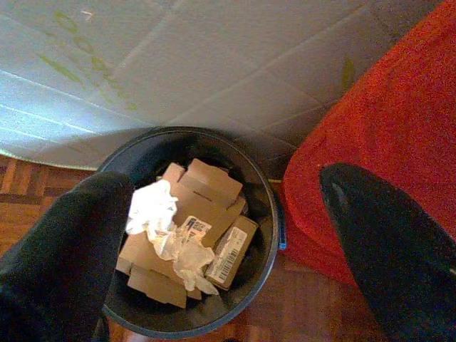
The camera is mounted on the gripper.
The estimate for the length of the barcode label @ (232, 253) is 9.7 centimeters.
